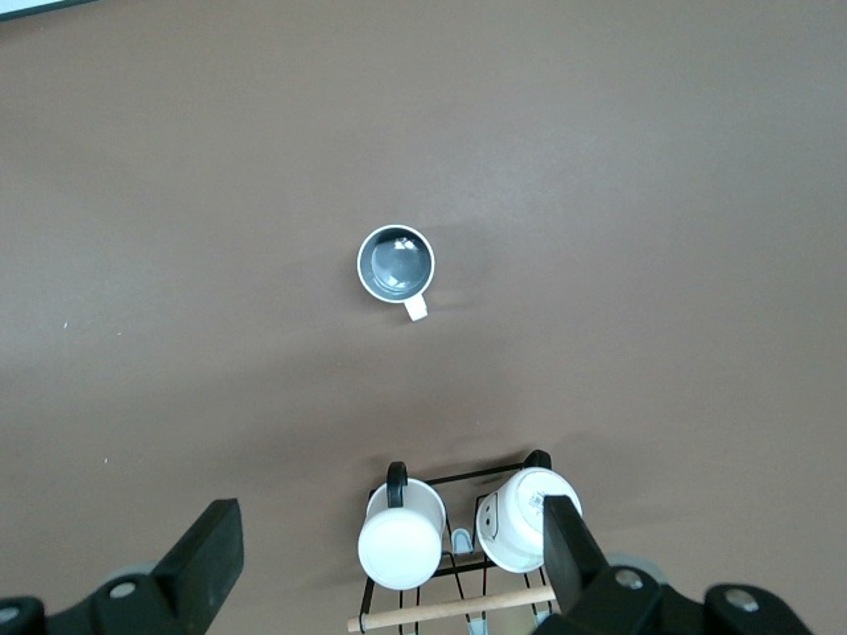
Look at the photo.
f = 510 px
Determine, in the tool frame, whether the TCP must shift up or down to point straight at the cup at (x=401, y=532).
down
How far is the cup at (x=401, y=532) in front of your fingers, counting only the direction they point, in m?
0.328
